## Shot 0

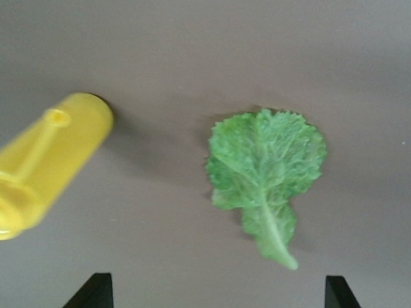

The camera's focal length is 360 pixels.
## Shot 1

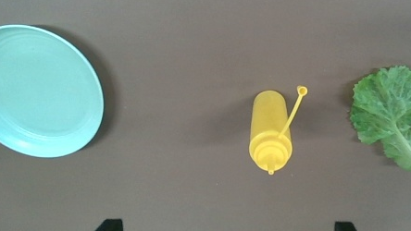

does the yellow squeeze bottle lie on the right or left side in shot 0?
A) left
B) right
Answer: A
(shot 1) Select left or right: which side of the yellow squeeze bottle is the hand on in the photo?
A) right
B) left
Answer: B
